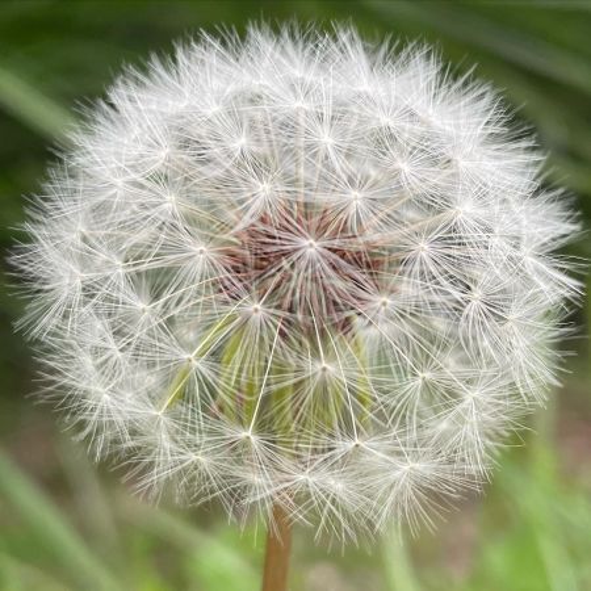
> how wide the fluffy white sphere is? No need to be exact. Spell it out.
forty-five millimetres
